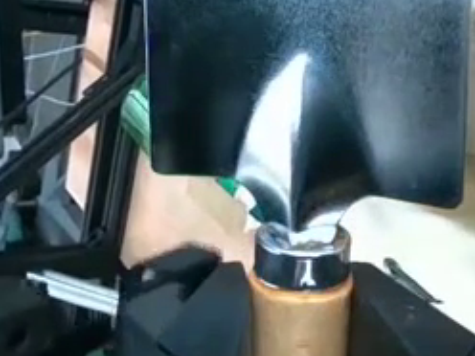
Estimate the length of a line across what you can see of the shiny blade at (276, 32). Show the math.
Real size ≈ 4.5 cm
Edge pixels: (148, 32), (468, 32)
Size in the image = 468 - 148 = 320 px
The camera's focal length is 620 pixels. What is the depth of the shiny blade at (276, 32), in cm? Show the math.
Depth = focal length * real size / size in the image = 620 * 4.5 / 320 = 8.7 cm
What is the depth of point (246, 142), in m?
0.092
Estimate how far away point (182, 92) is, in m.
0.092
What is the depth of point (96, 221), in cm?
75.5
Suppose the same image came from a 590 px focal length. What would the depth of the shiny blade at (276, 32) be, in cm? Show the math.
Depth = focal length * real size / size in the image = 590 * 4.5 / 320 = 8.3 cm
